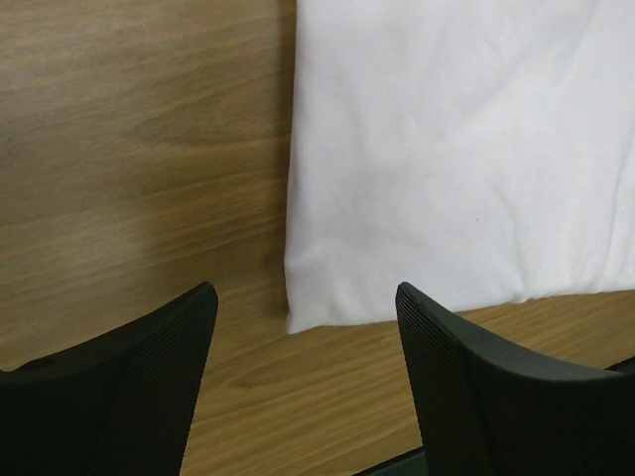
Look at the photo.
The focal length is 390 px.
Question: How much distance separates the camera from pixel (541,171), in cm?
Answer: It's roughly 20.4 centimeters from the lens.

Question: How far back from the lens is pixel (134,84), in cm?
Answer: Its depth is about 14.6 centimeters.

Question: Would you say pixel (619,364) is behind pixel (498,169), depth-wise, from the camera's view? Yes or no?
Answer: Yes.

